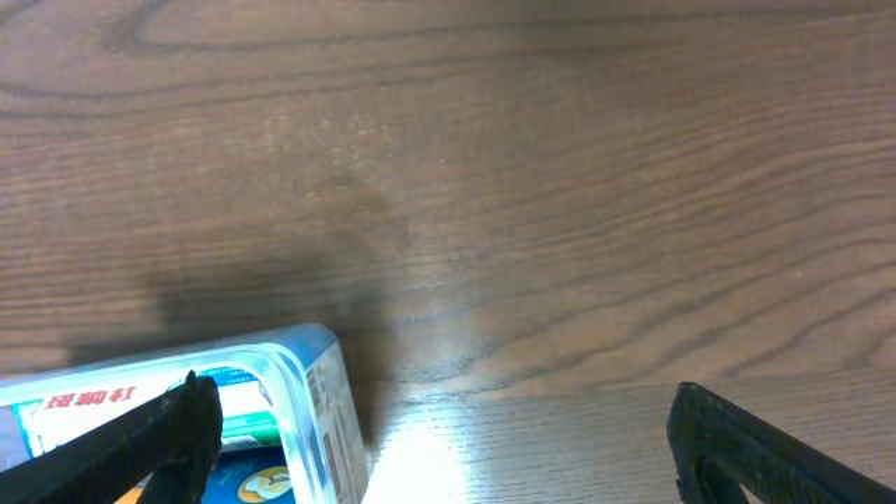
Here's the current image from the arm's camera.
### How far would the fingers have to move in a straight line to touch the container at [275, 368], in mm? A rough figure will do.
About 114 millimeters.

